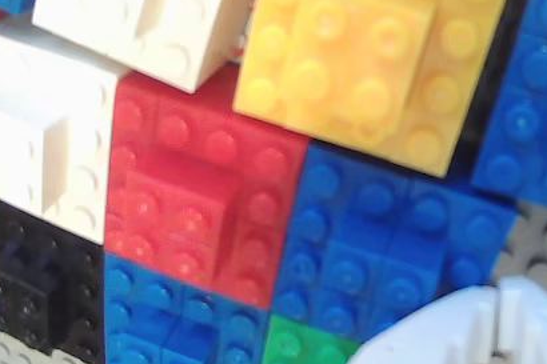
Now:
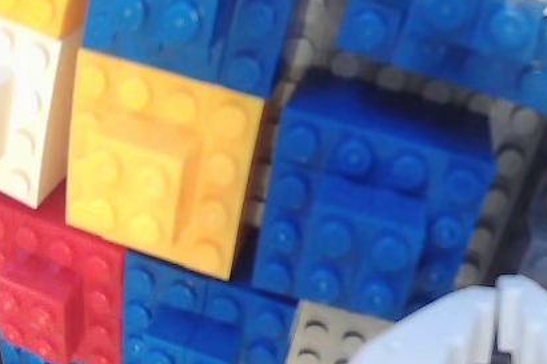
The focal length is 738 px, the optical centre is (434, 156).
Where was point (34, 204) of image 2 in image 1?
[190, 87]
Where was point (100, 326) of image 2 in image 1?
[258, 239]
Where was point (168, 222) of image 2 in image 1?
[402, 89]
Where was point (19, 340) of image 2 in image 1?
[149, 257]
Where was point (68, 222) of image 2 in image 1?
[237, 107]
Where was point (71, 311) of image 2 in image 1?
[228, 217]
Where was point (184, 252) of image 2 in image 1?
[395, 140]
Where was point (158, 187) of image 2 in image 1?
[395, 45]
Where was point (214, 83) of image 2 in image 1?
out of view
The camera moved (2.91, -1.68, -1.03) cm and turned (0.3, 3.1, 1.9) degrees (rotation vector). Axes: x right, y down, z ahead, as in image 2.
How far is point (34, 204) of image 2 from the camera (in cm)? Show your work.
Same point in image 1: (190, 87)
Lens distortion: too large to triangulate
Depth ~ 10.9 cm
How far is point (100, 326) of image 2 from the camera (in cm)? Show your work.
Same point in image 1: (258, 239)
Lens distortion: too large to triangulate
Depth ~ 11.7 cm
